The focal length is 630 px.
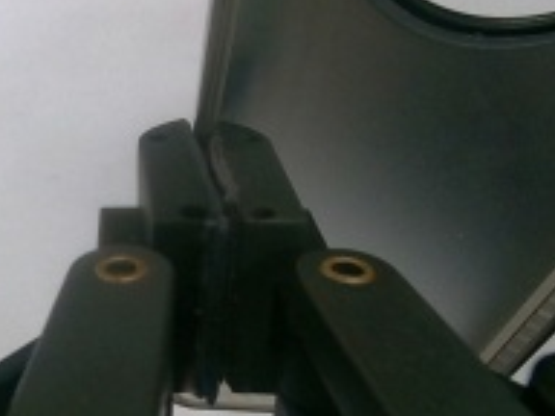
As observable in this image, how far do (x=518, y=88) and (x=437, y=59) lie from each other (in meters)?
0.016

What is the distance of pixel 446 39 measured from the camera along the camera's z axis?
12.0 cm

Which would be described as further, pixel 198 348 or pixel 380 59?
pixel 380 59

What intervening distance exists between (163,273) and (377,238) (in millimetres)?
86

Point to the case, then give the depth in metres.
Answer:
(472, 160), 0.136 metres

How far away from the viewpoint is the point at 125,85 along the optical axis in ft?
0.919

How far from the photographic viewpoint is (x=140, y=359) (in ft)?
0.204

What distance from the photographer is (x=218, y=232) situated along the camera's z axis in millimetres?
88

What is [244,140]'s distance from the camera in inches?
4.49

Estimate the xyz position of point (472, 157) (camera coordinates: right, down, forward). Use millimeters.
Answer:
(38, -10, 136)

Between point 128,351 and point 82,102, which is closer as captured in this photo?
point 128,351

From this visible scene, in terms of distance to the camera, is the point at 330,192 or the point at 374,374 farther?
the point at 330,192

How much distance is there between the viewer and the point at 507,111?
12.8 centimetres

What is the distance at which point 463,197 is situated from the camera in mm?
143

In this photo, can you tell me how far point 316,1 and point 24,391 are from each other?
0.083 meters

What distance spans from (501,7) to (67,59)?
263mm

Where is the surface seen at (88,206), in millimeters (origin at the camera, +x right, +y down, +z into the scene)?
(-75, -1, 240)

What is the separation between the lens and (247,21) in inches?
4.37
